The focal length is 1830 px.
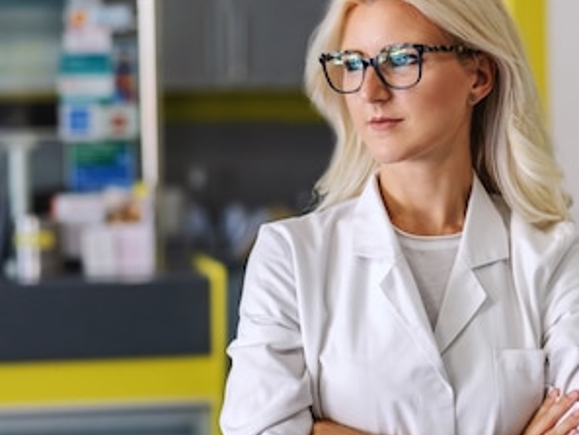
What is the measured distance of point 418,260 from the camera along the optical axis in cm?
217

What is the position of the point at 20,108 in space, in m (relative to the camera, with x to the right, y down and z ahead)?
(-0.68, -0.28, 4.67)

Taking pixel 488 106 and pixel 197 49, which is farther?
pixel 197 49

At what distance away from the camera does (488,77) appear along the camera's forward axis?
7.26 feet

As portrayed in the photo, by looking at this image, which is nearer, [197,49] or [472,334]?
[472,334]

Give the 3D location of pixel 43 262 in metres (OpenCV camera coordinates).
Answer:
(-0.61, 0.11, 4.56)

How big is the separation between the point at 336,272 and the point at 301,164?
199 inches

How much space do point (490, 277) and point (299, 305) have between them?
0.23 meters

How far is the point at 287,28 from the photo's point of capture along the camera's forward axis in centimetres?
675

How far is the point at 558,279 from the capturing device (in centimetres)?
215

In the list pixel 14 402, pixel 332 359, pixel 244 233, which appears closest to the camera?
pixel 332 359

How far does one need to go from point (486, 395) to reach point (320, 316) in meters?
0.21

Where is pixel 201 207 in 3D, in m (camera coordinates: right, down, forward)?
(-0.34, -0.04, 7.11)

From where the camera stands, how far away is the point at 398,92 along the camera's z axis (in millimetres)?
2100

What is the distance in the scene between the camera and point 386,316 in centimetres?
207

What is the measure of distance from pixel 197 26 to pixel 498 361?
15.6 feet

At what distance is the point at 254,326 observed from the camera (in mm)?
2117

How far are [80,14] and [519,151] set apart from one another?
2.75 metres

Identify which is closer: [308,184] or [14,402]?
[14,402]

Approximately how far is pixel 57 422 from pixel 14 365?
17 centimetres

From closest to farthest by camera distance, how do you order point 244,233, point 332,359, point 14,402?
point 332,359
point 14,402
point 244,233

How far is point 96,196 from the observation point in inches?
188

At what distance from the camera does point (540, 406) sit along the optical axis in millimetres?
2104
